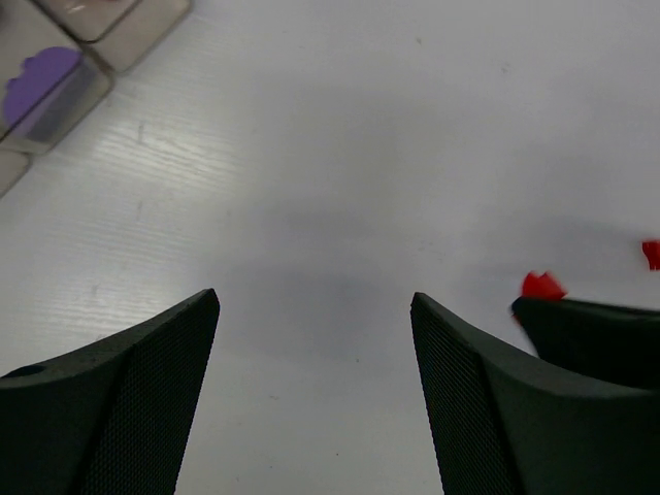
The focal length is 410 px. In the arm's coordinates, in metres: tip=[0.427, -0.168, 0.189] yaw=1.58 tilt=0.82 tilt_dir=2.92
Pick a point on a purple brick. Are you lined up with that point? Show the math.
Purple brick: pixel (38, 83)
Going straight down, the gripper lands at: (271, 254)
Gap right in the picture ~ -0.140 m
Gap up in the picture ~ 0.107 m
Picture right, in the arm's axes = (cos(yaw), sin(yaw)) = (cos(1.58), sin(1.58)) = (-0.009, 1.000)
Picture up, in the arm's axes = (-sin(yaw), cos(yaw)) = (-1.000, -0.009)
Move = gap right * picture right + gap up * picture up = -0.140 * (-0.009, 1.000) + 0.107 * (-1.000, -0.009) = (-0.106, -0.141) m
Goal = tip + move = (0.427, -0.168) + (-0.106, -0.141) = (0.321, -0.309) m
Distance to move = sqrt((-0.106)**2 + (-0.141)**2) = 0.176 m
Lined up (within 0.02 m)? 0.176 >= 0.02, so no
